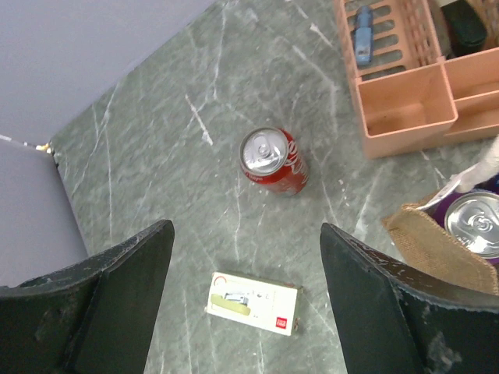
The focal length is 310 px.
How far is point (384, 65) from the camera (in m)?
0.404
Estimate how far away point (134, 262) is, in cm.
10.2
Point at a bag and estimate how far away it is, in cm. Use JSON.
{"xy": [429, 249], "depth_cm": 27.5}
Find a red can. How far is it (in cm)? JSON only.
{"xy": [273, 163], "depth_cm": 31.4}
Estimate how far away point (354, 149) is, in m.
0.401
